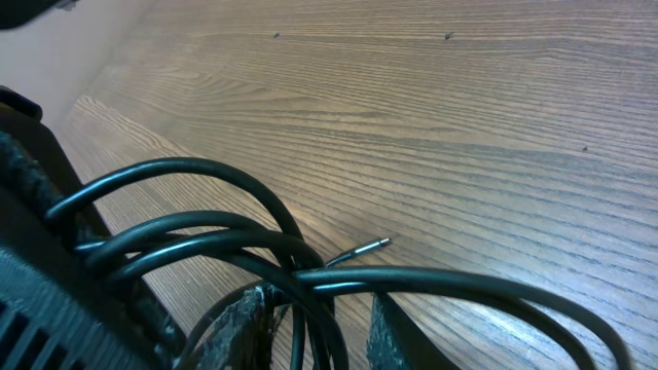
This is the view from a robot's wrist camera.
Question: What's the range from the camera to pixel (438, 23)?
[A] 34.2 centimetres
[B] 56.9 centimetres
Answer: A

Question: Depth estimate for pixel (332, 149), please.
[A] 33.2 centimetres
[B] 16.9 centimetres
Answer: A

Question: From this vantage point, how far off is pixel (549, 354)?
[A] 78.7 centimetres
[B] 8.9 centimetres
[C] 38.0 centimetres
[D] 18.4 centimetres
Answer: D

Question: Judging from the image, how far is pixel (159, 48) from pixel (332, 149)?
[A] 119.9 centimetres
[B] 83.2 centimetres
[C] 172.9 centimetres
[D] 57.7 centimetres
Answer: D

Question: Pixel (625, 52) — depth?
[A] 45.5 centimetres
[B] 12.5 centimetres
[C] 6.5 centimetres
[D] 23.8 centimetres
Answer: D

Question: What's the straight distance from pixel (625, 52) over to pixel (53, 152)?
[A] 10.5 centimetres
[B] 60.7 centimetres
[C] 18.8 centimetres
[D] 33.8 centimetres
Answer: D

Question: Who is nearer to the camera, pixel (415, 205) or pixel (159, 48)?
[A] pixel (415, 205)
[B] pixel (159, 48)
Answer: A

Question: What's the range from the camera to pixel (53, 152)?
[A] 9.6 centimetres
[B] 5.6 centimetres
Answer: A

